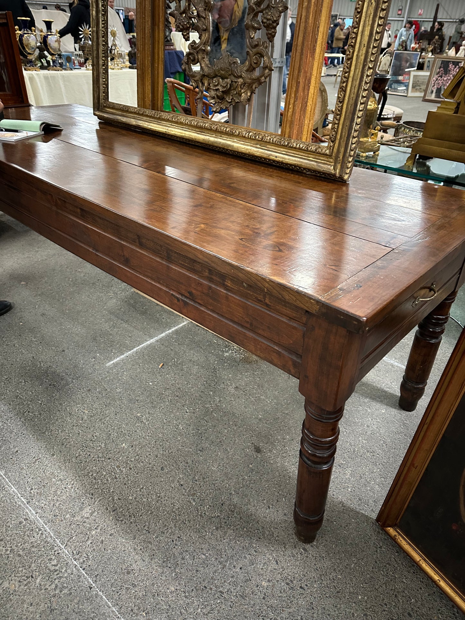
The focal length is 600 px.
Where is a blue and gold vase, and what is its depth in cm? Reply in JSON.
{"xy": [27, 43], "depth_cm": 492.2}
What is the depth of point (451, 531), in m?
2.051
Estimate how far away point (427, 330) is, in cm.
251.1
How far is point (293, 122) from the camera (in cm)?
248.2
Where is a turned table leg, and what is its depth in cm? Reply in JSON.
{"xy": [321, 415], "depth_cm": 194.5}
